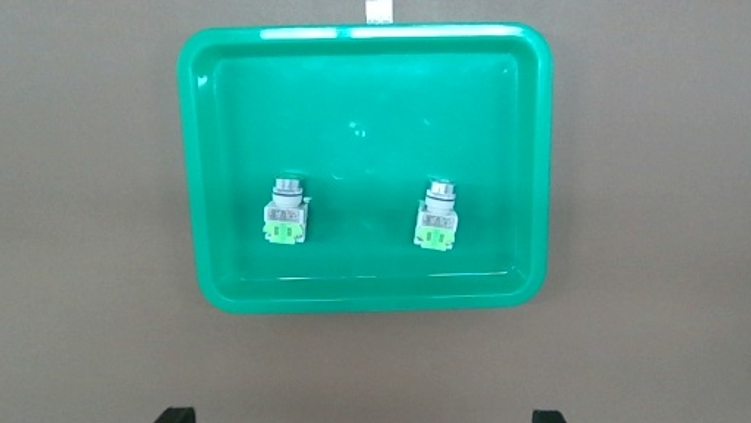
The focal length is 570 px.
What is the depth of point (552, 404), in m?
0.61
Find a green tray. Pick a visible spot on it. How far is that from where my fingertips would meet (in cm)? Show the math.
Where the fingertips would meet: pixel (366, 422), depth ≈ 16.4 cm
Green tray: pixel (370, 99), depth ≈ 53.7 cm
Forward = object depth - fingertip depth = 53.7 - 16.4 = 37.3 cm
Right of the fingertips ≈ -1.9 cm
Down from the fingertips ≈ -16.4 cm
Distance = √(forward² + right² + down²) = √(37.3² + (-1.9)² + (-16.4)²) = 40.8 cm
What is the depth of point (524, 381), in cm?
60.1
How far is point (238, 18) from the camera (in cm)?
51.8
